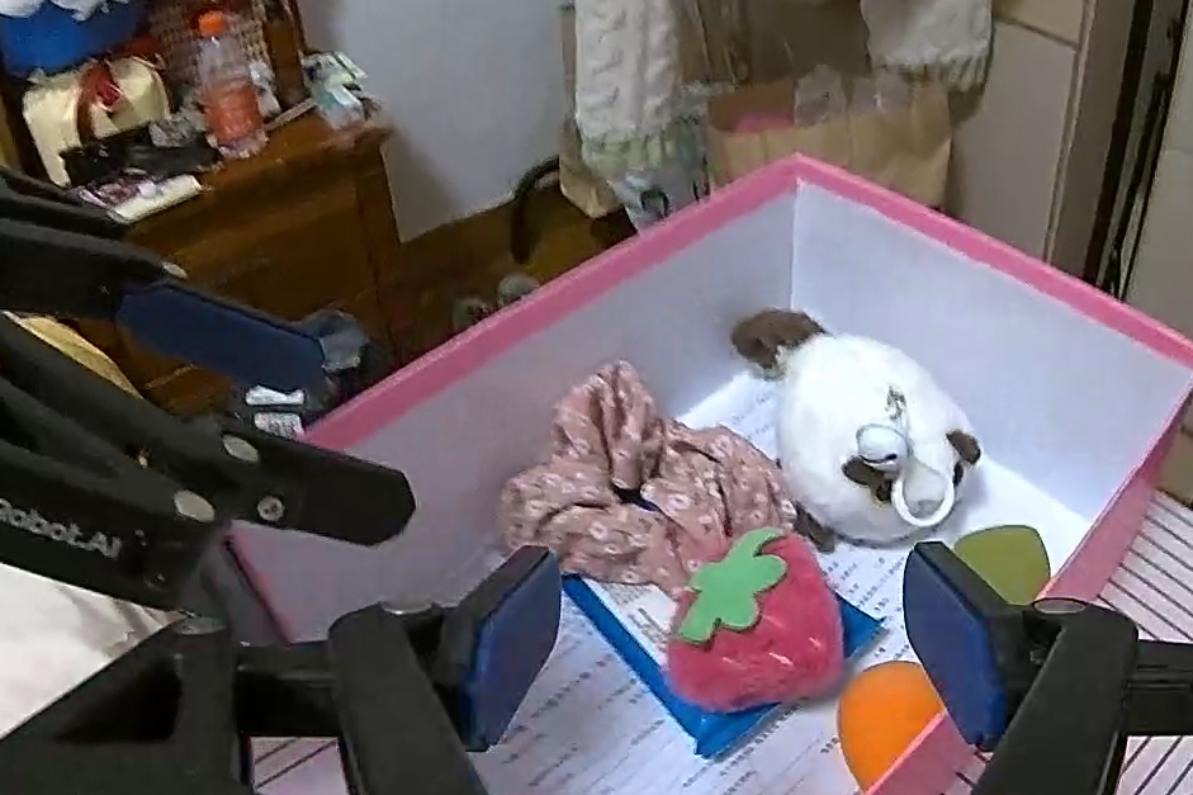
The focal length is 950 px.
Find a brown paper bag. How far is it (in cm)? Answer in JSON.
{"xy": [893, 147], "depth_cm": 118.7}
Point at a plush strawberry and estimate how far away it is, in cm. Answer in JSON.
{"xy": [758, 616], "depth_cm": 29.8}
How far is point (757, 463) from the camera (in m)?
0.359
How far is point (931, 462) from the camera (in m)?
0.355
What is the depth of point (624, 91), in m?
1.014
